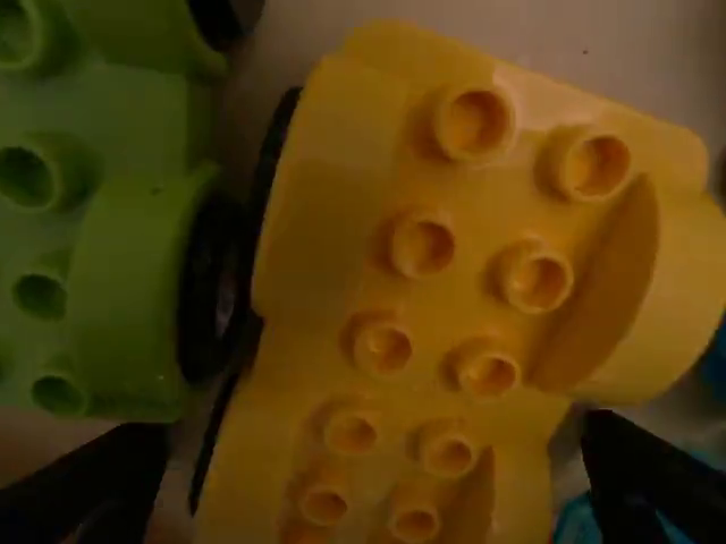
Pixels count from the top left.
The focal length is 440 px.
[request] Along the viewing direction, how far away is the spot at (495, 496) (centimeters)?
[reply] 7.0
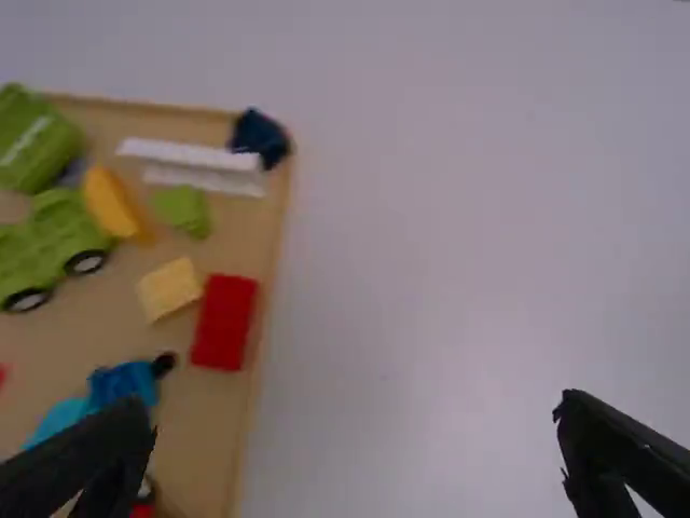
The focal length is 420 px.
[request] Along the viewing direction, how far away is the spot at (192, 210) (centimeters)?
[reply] 29.4
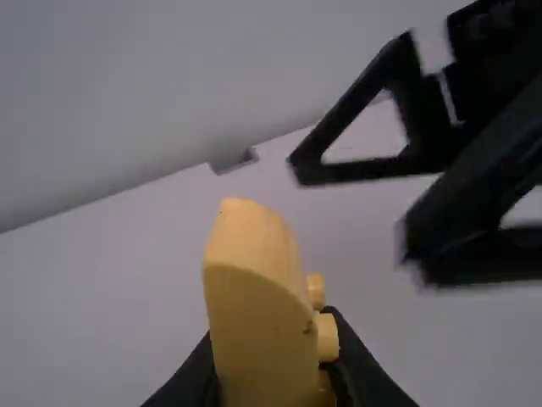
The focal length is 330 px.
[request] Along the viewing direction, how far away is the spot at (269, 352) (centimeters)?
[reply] 6.5
